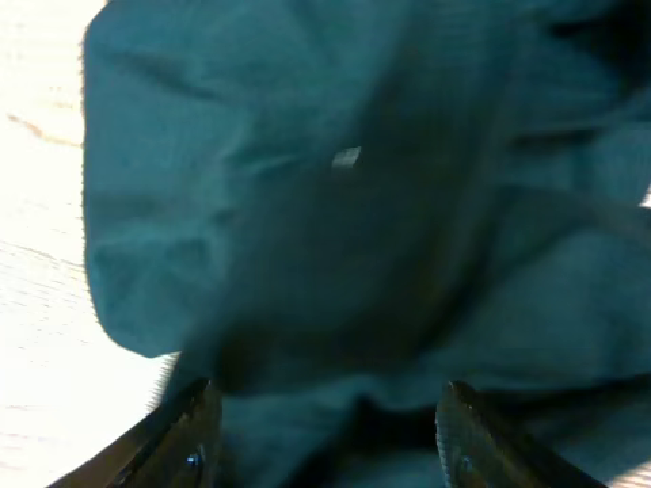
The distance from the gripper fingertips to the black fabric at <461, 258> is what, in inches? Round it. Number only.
4
